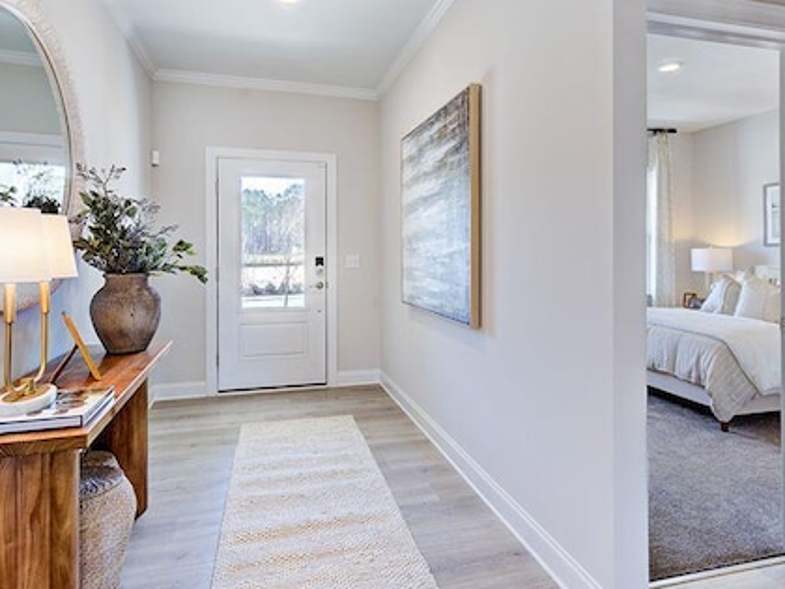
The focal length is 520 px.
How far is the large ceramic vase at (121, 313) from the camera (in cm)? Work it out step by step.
Edge pixels: (125, 273), (125, 355)
Actual size ≈ 32.0 cm
Apparent size = 355 − 273 = 82 px
Depth = focal length × actual size / apparent size = 520 × 32.0 / 82 = 202.9 cm
